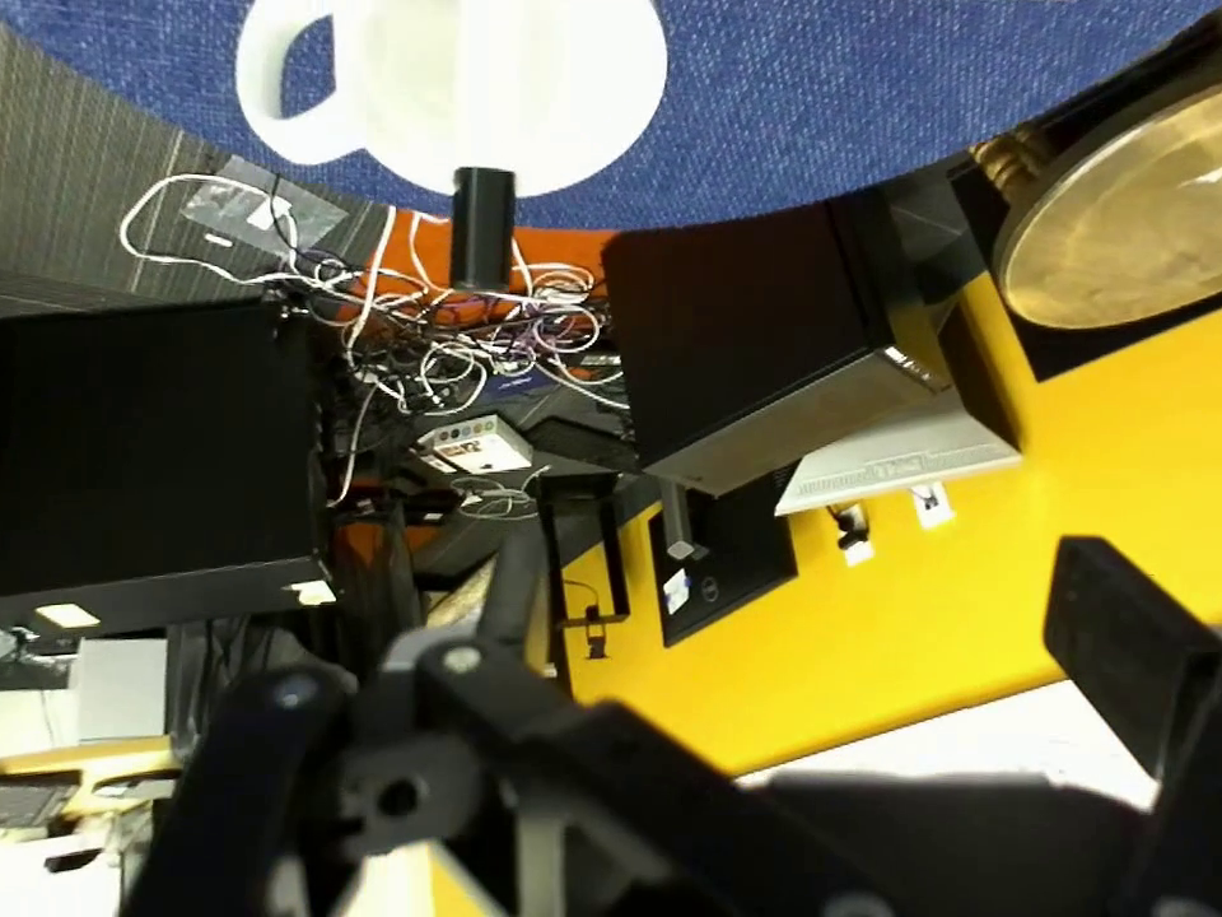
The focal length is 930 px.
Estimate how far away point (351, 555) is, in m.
2.34
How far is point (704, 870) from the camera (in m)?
0.07
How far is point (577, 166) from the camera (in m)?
0.29
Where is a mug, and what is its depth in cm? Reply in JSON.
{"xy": [587, 88], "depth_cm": 26.7}
